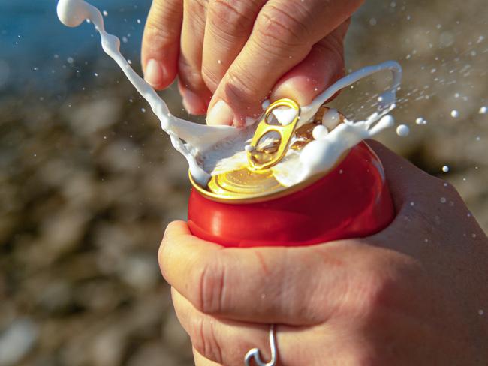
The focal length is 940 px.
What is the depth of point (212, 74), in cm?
35.9
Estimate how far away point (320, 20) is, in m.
0.32
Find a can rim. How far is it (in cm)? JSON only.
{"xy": [266, 195], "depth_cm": 27.6}
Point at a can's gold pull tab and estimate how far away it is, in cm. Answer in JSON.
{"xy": [265, 129], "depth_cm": 30.9}
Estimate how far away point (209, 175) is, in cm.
29.8
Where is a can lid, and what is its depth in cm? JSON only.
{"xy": [265, 157], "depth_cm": 30.1}
